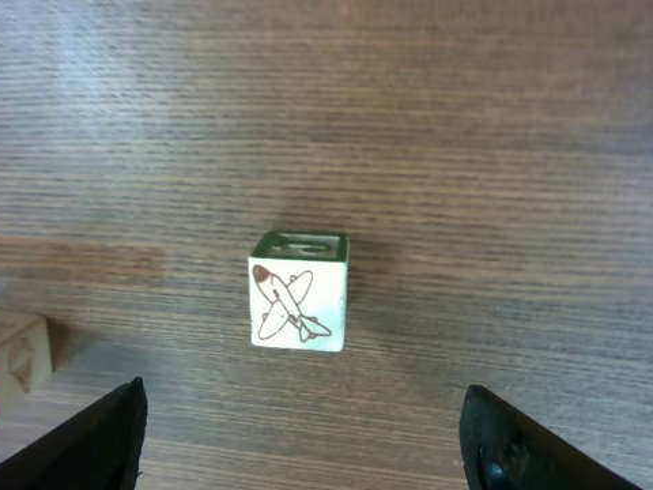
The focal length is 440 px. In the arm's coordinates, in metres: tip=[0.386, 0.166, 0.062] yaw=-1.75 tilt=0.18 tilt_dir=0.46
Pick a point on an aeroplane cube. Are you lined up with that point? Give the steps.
Aeroplane cube: at (299, 259)
Where the gripper would land: (318, 320)
Gap right in the picture ≈ -0.005 m
Gap up in the picture ≈ 0.018 m
Picture right, in the arm's axes = (cos(yaw), sin(yaw)) = (cos(-1.75), sin(-1.75)) = (-0.178, -0.984)
Picture up, in the arm's axes = (-sin(yaw), cos(yaw)) = (0.984, -0.178)
Move = gap right * picture right + gap up * picture up = -0.005 * (-0.178, -0.984) + 0.018 * (0.984, -0.178) = (0.019, 0.002) m
New position = tip + move = (0.386, 0.166) + (0.019, 0.002) = (0.405, 0.168) m
Length of the move = sqrt(0.019^2 + 0.002^2) = 0.019 m
Lined up (within 0.02 m)? 0.019 < 0.02, so yes
